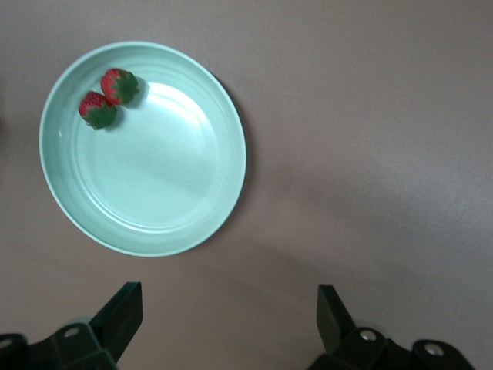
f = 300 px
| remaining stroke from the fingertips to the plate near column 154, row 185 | 0.143 m |
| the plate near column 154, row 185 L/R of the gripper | Left |
